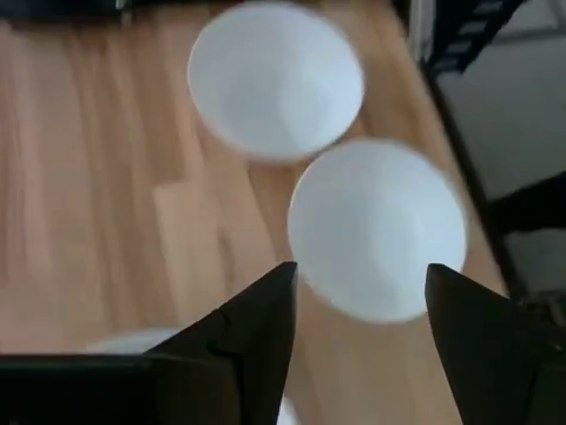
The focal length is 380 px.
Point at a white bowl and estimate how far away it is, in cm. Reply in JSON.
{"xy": [275, 71], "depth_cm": 38.0}
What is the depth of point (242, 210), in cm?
35.5
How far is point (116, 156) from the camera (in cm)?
34.3
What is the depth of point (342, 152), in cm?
32.9
